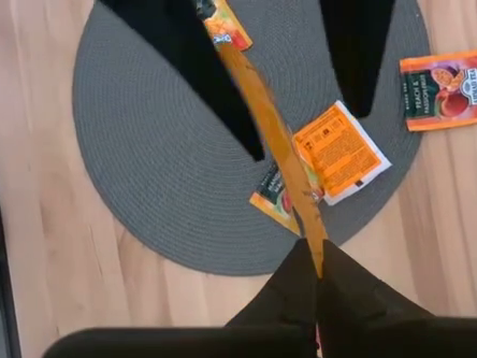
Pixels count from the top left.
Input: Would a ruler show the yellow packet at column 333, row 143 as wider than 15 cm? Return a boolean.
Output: false
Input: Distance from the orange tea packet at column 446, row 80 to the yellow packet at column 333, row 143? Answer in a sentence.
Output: It's about 11.3 cm.
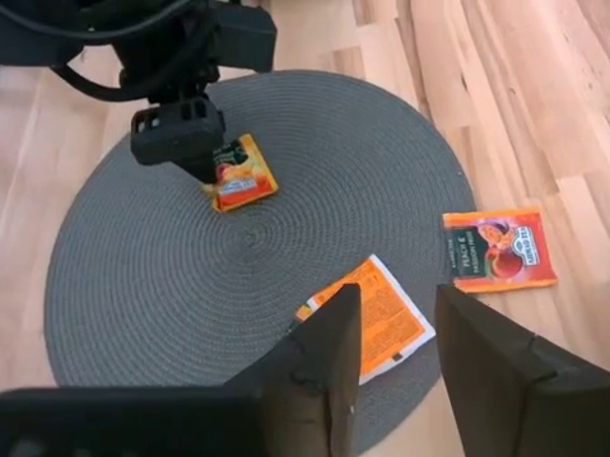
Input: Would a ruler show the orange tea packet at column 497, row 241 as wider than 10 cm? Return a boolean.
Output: false
